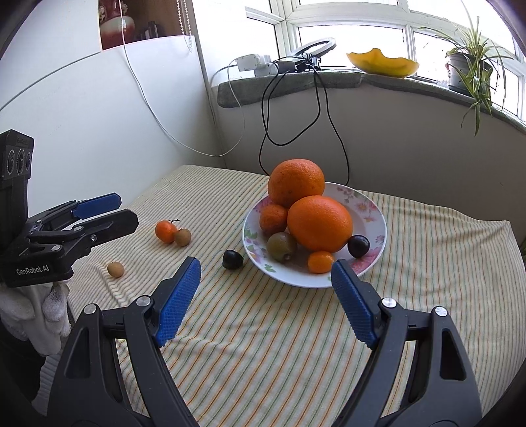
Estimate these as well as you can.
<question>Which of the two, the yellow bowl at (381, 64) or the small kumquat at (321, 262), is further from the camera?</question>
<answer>The yellow bowl.</answer>
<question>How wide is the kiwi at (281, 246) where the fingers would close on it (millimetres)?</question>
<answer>Around 33 mm.</answer>
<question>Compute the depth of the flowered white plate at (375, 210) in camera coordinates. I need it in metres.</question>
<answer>Around 0.236 m.</answer>
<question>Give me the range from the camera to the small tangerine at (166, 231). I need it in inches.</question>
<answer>Around 11.3 in.</answer>
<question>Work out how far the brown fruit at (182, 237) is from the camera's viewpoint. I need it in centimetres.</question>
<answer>Around 28.3 cm.</answer>
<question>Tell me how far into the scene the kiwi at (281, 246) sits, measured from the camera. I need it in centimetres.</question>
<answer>Around 21.3 cm.</answer>
